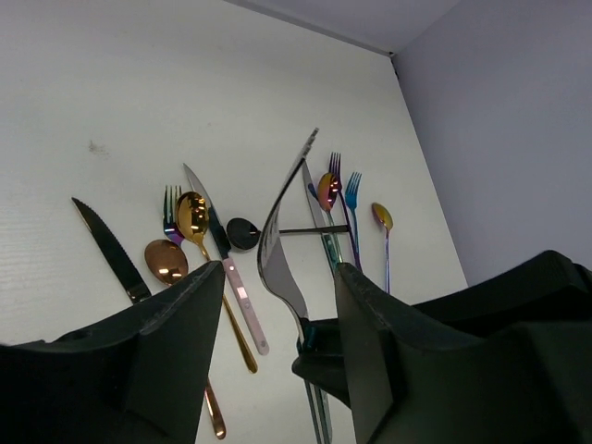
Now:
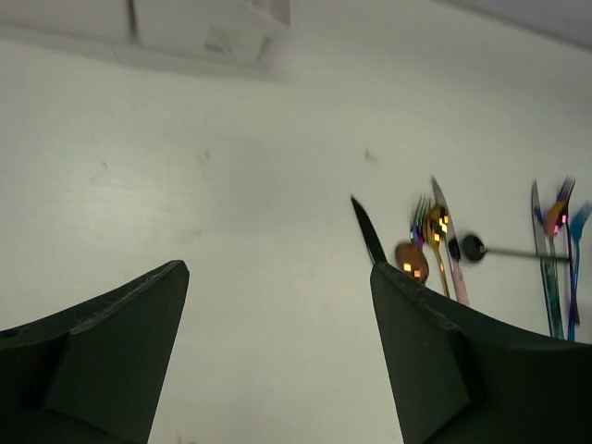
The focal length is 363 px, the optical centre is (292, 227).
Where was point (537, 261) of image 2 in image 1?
[317, 234]
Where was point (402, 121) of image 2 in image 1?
[138, 106]
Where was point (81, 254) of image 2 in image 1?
out of view
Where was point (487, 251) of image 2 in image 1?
[260, 233]
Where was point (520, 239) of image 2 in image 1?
[296, 215]
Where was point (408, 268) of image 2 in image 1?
[164, 271]
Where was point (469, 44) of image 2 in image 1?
[214, 27]
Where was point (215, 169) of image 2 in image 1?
out of view
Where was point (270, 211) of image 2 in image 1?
out of view
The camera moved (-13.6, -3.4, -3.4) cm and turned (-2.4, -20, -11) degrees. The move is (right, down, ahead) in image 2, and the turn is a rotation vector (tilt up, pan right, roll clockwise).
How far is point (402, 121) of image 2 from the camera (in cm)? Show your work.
Same point in image 1: (138, 106)
Lens distortion: small
With the camera's turn undone = (138, 106) rotated by (2.4, 20, 11) degrees = (296, 84)
Disparity in x = 296 - 402 = -106 px
Pixels from centre = 296 - 292 = 4 px
Depth = (focal length * move right - pixels from centre * move ahead) / disparity = (363 * (-13.6) - 4 * (-3.4)) / (-106) = (-4936.8 - (-13.6)) / (-106) = -4923.2 / (-106) = 46.4 cm
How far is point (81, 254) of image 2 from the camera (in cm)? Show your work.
Same point in image 1: out of view, so can't triangulate
Depth ≈ 31.5 cm
